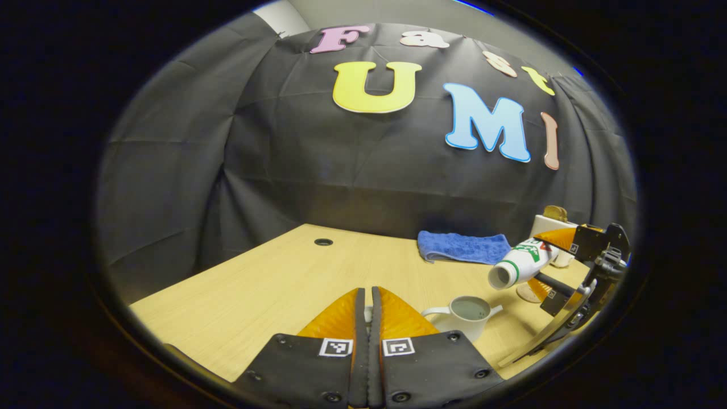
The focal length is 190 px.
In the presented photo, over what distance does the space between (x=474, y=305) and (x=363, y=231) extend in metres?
0.519

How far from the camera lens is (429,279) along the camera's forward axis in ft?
1.159

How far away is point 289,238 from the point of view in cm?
53.2

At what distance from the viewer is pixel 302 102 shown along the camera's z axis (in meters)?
0.581

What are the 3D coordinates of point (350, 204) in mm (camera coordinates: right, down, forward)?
(-49, 0, 653)

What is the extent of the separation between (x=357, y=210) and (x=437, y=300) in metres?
0.451

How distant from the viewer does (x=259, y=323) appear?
0.163m

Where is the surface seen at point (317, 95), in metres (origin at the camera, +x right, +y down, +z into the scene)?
(-0.183, -0.490, 0.577)

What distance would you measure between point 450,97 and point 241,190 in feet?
3.142

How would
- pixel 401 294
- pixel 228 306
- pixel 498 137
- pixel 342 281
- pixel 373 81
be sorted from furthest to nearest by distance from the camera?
pixel 373 81 → pixel 498 137 → pixel 342 281 → pixel 401 294 → pixel 228 306

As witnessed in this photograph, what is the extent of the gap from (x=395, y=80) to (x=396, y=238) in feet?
2.302

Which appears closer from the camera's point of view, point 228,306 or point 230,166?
point 228,306

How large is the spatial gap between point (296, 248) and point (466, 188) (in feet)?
1.950

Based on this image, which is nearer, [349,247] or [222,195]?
[349,247]

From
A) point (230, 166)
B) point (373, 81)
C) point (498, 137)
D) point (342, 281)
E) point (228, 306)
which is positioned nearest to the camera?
point (228, 306)

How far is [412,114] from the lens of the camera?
0.555 meters

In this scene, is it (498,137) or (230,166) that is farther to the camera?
(230,166)

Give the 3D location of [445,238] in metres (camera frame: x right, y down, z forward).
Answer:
(0.279, 0.130, 0.563)

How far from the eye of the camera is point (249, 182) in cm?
65.8

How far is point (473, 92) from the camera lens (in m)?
0.484

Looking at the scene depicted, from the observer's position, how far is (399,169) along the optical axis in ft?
1.958

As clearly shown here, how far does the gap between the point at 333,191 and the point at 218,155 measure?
564mm

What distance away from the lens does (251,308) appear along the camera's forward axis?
0.189m
